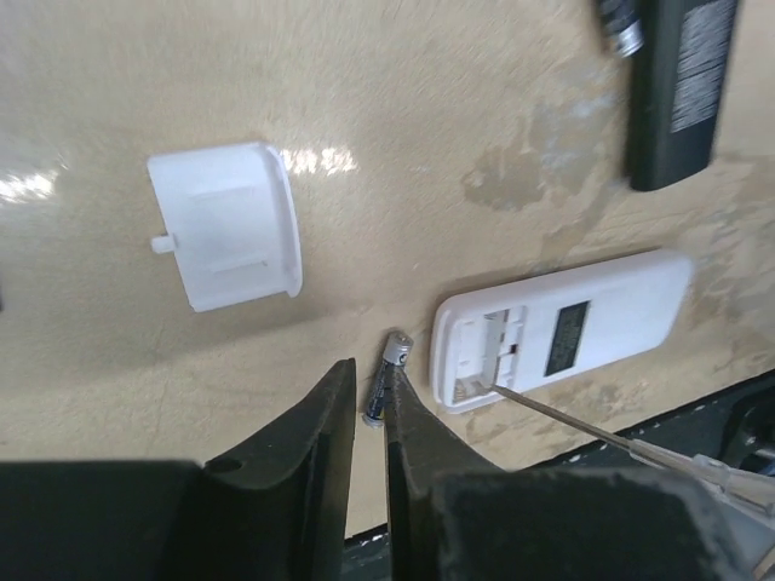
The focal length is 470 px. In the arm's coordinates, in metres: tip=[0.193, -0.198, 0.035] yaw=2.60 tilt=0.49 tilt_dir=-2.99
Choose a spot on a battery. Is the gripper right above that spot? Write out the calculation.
Battery: pixel (400, 344)
Where the gripper would land: (339, 320)
Offset right in the picture ≈ 0.024 m
Offset up in the picture ≈ -0.014 m
Picture right, in the arm's axes = (cos(yaw), sin(yaw)) = (cos(2.60), sin(2.60)) = (-0.857, 0.516)
Picture up, in the arm's axes = (-sin(yaw), cos(yaw)) = (-0.516, -0.857)
Move = offset right × picture right + offset up × picture up = 0.024 × (-0.857, 0.516) + (-0.014) × (-0.516, -0.857) = (-0.013, 0.024) m
New position = tip + move = (0.193, -0.198) + (-0.013, 0.024) = (0.180, -0.174) m
Length of the move = √((-0.013)² + 0.024²) = 0.027 m
Lined up (within 0.02 m)? 0.027 ≥ 0.02, so no
